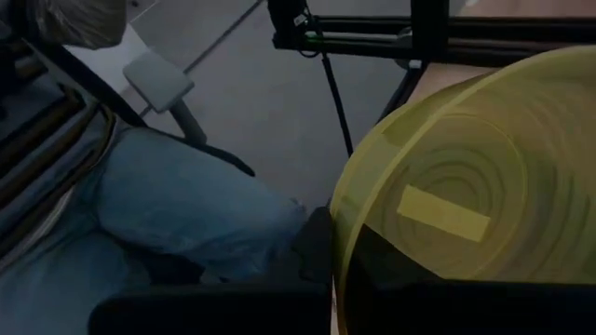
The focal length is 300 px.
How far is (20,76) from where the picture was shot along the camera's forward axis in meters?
0.478

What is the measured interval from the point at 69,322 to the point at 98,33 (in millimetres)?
474

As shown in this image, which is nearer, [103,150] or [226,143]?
[103,150]

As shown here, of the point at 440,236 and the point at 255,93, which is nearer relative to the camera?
the point at 440,236

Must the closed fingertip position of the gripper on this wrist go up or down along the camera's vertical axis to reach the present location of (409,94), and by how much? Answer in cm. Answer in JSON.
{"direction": "up", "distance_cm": 11.4}

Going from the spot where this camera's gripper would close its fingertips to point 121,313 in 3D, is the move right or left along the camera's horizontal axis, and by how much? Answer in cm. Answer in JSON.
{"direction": "left", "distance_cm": 3.3}

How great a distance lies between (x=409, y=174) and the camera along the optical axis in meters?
0.133

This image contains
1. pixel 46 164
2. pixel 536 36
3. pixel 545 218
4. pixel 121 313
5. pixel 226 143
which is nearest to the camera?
pixel 121 313

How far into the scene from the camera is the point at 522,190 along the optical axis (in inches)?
5.49

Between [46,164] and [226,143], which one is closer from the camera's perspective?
[46,164]

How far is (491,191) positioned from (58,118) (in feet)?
2.114

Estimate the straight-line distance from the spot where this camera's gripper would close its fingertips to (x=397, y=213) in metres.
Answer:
0.045

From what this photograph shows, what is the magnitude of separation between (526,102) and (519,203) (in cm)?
5.2

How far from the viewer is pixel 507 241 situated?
14.7 cm

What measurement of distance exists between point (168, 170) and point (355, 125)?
877 mm

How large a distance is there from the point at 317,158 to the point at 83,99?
0.869m

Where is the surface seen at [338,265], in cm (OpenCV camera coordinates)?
(1.1, 2.7, 8.4)

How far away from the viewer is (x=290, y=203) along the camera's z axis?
551 mm

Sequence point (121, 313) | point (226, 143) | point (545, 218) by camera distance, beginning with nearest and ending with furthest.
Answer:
1. point (121, 313)
2. point (545, 218)
3. point (226, 143)

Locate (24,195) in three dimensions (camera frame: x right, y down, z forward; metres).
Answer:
(-0.447, 0.043, 0.484)

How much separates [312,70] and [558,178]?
64.07 inches

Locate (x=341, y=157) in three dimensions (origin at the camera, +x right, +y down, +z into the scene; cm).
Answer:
(16.9, -4.7, 124.8)

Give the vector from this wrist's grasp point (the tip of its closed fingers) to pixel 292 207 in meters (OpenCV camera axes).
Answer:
(-0.024, 0.050, 0.437)

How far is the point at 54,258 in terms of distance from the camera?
0.503 metres

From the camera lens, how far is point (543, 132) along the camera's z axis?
125 mm

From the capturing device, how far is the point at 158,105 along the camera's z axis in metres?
0.588

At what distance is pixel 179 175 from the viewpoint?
55.6 cm
